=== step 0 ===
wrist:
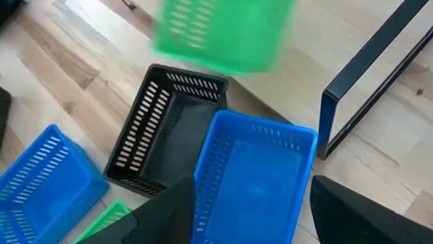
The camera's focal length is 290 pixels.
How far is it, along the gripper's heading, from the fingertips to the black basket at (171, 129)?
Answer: Approximately 288 millimetres.
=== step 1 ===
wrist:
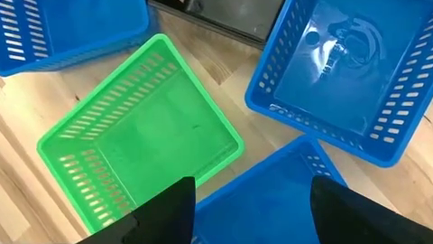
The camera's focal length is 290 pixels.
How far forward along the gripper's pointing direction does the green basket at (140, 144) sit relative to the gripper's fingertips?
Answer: Approximately 181 millimetres.
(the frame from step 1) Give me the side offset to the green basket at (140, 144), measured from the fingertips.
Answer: Left by 98 millimetres.
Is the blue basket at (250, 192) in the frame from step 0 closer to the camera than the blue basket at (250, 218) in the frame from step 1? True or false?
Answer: False.
